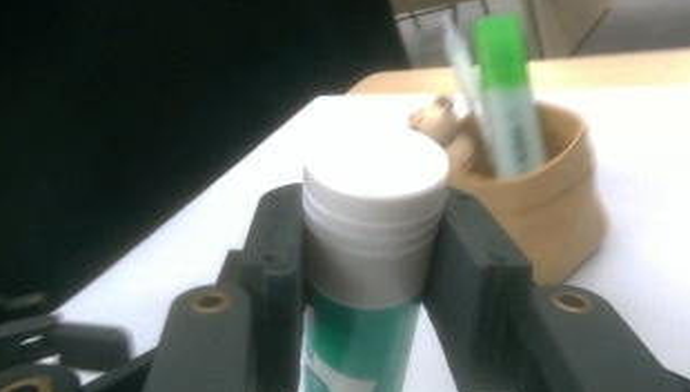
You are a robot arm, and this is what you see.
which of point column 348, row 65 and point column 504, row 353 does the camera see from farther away point column 348, row 65
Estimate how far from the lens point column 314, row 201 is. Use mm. 85
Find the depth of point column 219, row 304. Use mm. 70
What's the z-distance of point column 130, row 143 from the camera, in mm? 1069
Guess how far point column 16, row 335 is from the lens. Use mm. 219
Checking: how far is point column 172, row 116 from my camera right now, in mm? 1114
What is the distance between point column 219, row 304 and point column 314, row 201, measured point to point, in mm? 25
